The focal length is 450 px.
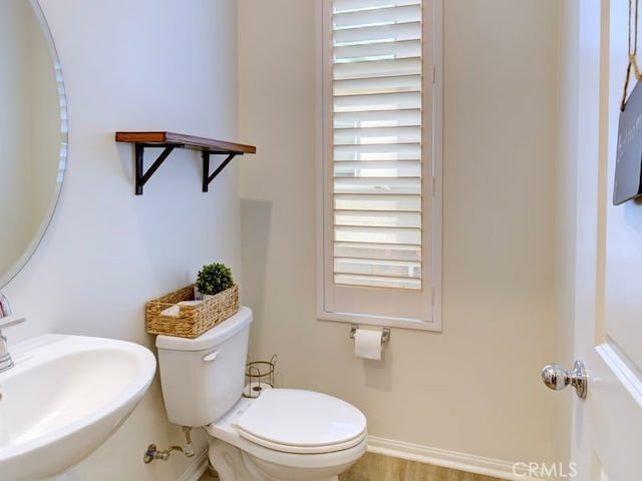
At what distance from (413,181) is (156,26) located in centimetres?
120

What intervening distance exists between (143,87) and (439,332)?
1575 millimetres

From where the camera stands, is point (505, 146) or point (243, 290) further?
point (243, 290)

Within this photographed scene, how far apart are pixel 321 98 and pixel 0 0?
1299mm

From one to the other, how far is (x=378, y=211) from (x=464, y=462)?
121cm

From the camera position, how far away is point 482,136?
1922 mm

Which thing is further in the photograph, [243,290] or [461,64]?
[243,290]

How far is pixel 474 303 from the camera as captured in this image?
1.98m

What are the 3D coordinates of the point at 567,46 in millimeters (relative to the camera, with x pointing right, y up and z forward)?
(873, 688, 1592)

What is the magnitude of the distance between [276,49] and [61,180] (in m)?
1.31

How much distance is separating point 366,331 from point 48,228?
4.45ft

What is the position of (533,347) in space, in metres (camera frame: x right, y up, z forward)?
(0.91, -0.46, 1.92)

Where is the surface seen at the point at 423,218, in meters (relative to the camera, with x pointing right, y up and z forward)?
(0.46, 0.10, 2.01)

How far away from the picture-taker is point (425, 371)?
207 cm

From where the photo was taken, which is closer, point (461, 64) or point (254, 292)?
point (461, 64)

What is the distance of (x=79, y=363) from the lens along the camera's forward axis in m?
1.14

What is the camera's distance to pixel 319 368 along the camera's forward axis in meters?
2.24

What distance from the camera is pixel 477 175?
1.94 meters

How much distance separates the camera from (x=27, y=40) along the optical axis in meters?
1.17

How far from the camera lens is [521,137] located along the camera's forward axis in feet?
6.15

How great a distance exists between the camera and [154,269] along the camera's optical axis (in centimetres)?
167
